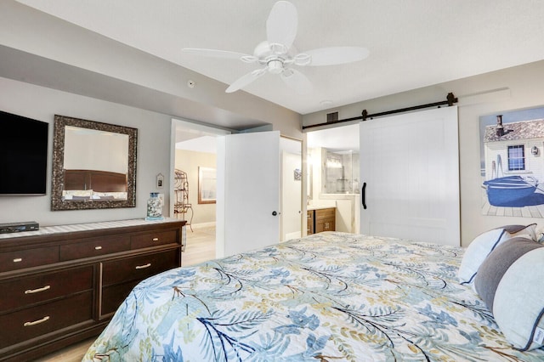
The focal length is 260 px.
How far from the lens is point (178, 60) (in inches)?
95.3

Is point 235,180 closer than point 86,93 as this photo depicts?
No

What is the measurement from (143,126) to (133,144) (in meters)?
0.26

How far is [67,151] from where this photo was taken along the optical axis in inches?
93.1

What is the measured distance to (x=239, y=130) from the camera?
409 cm

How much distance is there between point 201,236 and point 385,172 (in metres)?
4.67

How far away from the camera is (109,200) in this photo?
2.63 meters

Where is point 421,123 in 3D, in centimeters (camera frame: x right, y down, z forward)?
(177, -68, 304)

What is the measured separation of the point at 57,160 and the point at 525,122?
174 inches

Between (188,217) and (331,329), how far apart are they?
725 centimetres

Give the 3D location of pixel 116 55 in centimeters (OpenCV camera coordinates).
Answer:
(-128, -103, 210)

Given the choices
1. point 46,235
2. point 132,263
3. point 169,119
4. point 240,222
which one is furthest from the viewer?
point 240,222

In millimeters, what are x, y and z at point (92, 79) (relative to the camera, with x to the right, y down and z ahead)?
(-1487, -840, 2113)

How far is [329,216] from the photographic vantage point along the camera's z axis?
19.0 feet

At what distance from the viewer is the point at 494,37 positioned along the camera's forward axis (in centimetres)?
202

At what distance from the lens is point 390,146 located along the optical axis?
326 centimetres

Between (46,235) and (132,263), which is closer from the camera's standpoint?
(46,235)

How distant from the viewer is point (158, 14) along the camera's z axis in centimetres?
178

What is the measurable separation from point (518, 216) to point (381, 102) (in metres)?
1.89

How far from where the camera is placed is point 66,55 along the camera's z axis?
186 centimetres

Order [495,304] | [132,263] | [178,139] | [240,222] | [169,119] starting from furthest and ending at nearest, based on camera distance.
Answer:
[178,139]
[240,222]
[169,119]
[132,263]
[495,304]

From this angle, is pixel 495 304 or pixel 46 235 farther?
pixel 46 235

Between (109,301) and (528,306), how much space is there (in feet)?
8.74
